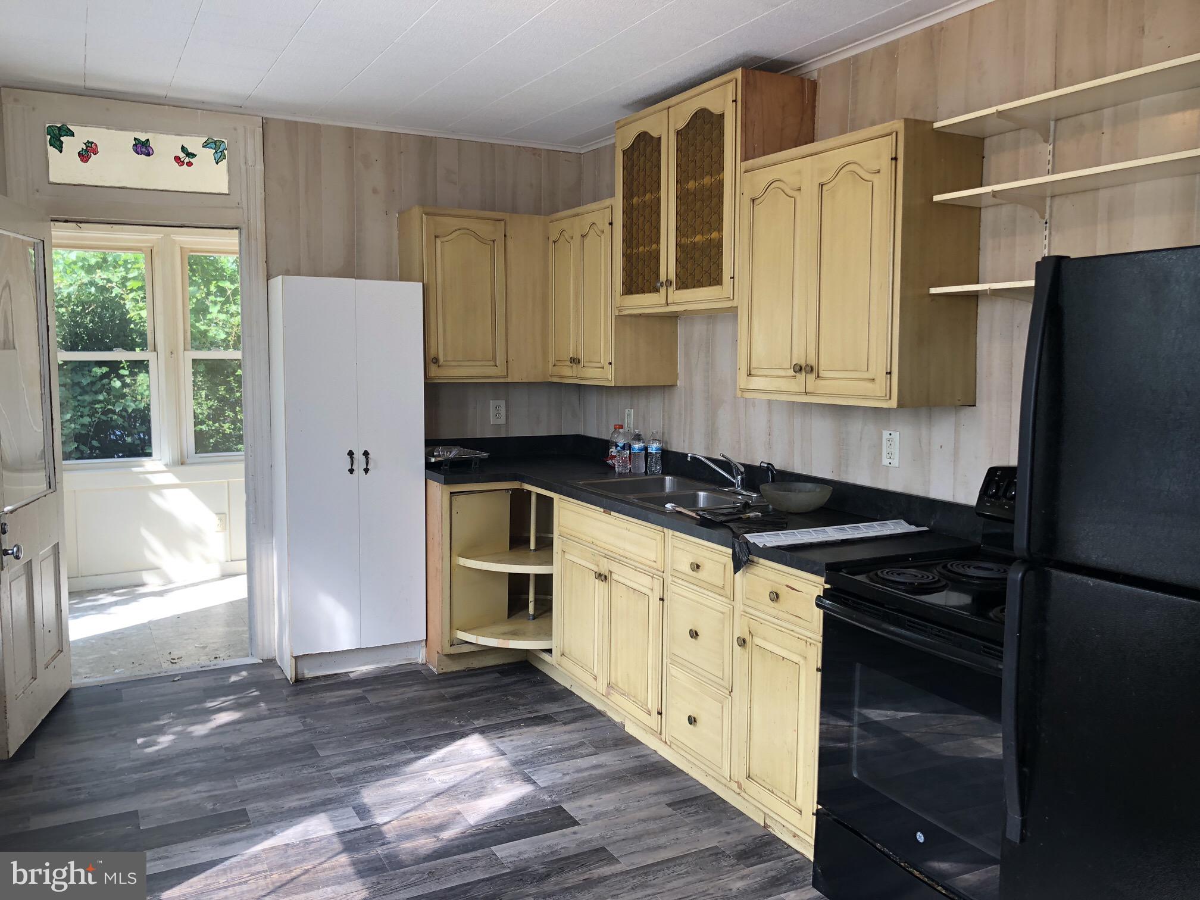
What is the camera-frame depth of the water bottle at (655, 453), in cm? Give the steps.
Edge pixels: (654, 431), (653, 474)
Real size parallel to the image plane: about 19.4 cm
Apparent size = sqrt((654 - 653)^2 + (474 - 431)^2) = 43 px
Focal length: about 970 px
Distance from the camera = focal length * real size / apparent size = 970 * 19.4 / 43 = 437.6 cm
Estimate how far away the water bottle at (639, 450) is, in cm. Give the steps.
Edge pixels: (637, 431), (638, 475)
Real size parallel to the image plane: about 20.2 cm
Apparent size = sqrt((638 - 637)^2 + (475 - 431)^2) = 44 px
Distance from the camera = focal length * real size / apparent size = 970 * 20.2 / 44 = 445.3 cm
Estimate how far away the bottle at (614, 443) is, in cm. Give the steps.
Edge pixels: (619, 423), (610, 466)
Real size parallel to the image plane: about 20.5 cm
Apparent size = sqrt((619 - 610)^2 + (466 - 423)^2) = 44 px
Distance from the camera = focal length * real size / apparent size = 970 * 20.5 / 44 = 451.9 cm
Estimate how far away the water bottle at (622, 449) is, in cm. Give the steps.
Edge pixels: (621, 424), (622, 474)
Real size parallel to the image plane: about 23.0 cm
Apparent size = sqrt((622 - 621)^2 + (474 - 424)^2) = 50 px
Distance from the camera = focal length * real size / apparent size = 970 * 23.0 / 50 = 446.2 cm
